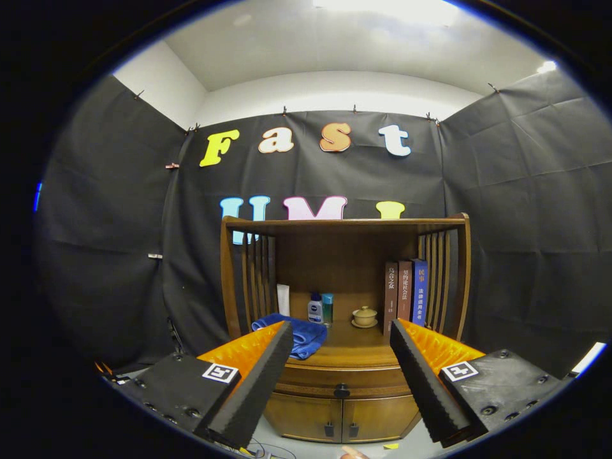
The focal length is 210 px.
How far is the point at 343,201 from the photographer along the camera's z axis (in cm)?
113.9

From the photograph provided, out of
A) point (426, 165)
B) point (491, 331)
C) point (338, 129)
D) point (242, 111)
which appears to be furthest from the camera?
point (242, 111)

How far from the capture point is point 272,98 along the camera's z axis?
1405mm

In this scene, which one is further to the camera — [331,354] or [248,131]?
[248,131]

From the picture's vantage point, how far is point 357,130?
123.6 cm

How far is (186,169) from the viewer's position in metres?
1.271

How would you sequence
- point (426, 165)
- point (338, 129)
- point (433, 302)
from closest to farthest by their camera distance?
point (433, 302), point (426, 165), point (338, 129)

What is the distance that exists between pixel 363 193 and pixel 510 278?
0.956 metres

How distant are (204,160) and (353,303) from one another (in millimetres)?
1373

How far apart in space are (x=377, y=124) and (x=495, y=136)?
2.651 feet

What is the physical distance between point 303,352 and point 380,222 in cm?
39.0

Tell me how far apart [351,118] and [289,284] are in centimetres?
129.2

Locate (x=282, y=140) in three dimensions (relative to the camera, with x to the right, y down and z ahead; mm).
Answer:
(-178, -679, 1280)

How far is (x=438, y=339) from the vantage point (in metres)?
0.087

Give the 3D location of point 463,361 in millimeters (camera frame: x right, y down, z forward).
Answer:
(65, 66, 52)

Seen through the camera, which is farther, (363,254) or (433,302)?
(363,254)

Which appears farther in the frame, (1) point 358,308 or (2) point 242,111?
(2) point 242,111

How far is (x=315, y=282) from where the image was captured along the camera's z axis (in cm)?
74.3

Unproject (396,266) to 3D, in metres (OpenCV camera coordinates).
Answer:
(0.253, 0.121, 0.539)

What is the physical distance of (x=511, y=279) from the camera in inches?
22.32

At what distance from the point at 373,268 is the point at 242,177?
3.253 feet

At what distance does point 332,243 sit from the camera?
2.463ft

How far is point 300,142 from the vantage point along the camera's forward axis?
4.125ft
